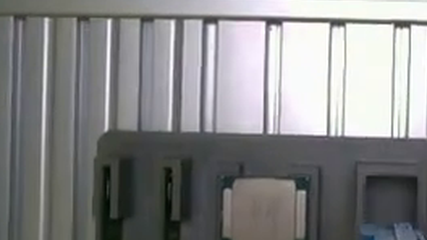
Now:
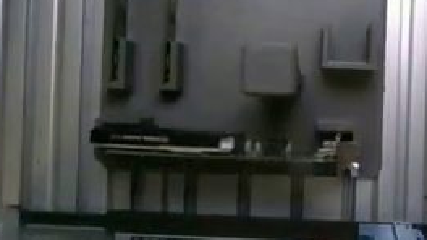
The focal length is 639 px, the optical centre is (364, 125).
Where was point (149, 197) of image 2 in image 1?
out of view
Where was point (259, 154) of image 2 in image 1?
out of view
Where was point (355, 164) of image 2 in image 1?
out of view
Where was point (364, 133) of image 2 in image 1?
out of view
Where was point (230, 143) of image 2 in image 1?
out of view
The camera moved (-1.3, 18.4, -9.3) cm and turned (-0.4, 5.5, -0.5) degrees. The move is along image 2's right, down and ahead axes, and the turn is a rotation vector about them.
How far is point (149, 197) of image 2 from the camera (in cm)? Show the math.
Same point in image 1: out of view, so can't triangulate
Depth by eye ≈ 46.6 cm
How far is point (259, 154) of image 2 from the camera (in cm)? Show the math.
Same point in image 1: out of view, so can't triangulate
Depth by eye ≈ 39.7 cm
